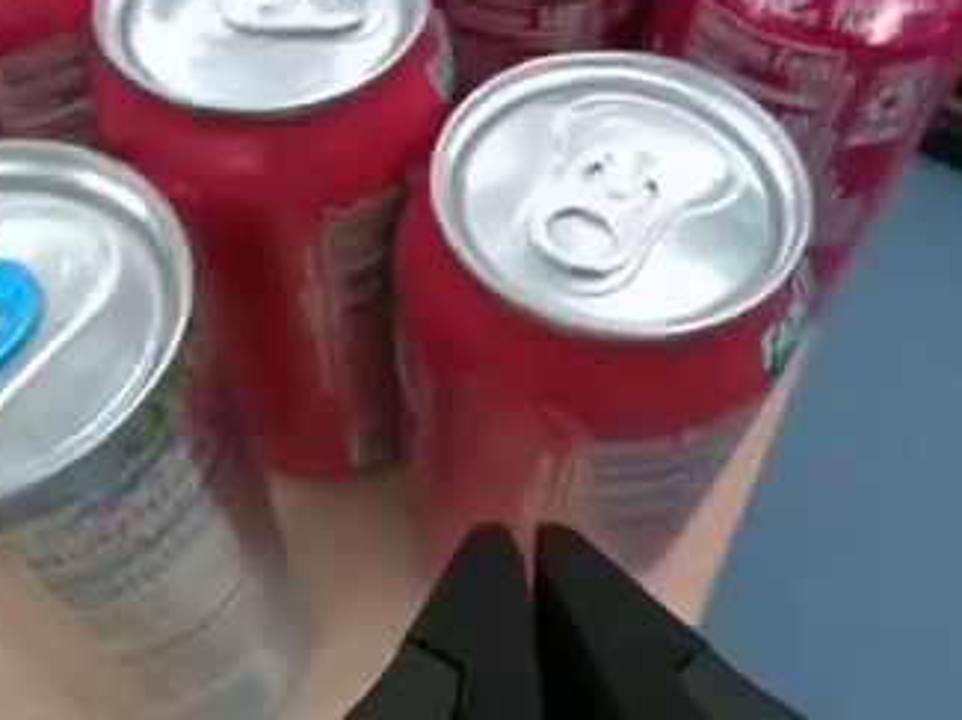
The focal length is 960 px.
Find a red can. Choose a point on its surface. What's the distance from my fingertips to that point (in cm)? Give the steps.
Where the fingertips would meet: at (532, 573), depth ≈ 10.9 cm
Red can: at (602, 282), depth ≈ 13.0 cm
Forward = object depth - fingertip depth = 13.0 - 10.9 = 2.1 cm
Right of the fingertips ≈ 1.1 cm
Down from the fingertips ≈ -3.5 cm
Straight-line distance = √(forward² + right² + down²) = √(2.1² + 1.1² + (-3.5)²) = 4.2 cm
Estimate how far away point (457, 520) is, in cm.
18.4
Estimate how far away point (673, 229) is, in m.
0.13
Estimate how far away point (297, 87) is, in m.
0.15
